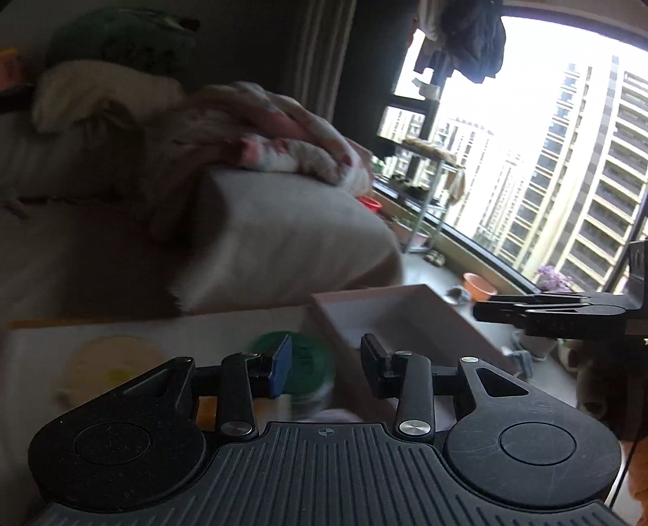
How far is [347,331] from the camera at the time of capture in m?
0.40

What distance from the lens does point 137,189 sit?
23.06 inches

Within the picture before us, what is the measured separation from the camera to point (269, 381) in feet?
0.31

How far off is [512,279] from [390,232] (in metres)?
1.93

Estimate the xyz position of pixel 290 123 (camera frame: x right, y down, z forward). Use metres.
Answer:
(-0.064, -0.260, 0.501)

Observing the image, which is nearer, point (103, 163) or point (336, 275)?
point (336, 275)

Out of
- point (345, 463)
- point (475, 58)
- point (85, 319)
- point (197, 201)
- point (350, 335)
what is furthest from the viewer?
point (475, 58)

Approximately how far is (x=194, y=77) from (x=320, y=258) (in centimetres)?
86.0

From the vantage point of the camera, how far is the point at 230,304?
35.8 cm

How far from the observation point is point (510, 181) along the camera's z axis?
2017 mm

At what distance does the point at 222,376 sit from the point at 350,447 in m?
0.05

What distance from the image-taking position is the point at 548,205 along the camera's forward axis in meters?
1.82

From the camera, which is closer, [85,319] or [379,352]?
[379,352]

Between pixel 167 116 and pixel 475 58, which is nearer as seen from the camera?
pixel 167 116

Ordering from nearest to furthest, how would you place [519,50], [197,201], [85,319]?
[85,319] → [197,201] → [519,50]

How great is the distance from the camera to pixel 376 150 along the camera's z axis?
2.48 metres

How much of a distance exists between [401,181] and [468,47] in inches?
46.76

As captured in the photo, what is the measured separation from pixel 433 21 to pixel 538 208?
5.104ft

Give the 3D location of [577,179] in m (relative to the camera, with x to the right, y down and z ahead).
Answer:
(1.869, -0.652, 1.595)

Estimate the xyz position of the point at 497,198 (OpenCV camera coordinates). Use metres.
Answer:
(1.386, -0.562, 2.123)

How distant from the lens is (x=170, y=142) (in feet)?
1.64

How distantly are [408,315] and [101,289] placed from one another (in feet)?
1.65

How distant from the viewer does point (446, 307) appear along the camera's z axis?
40.8 cm
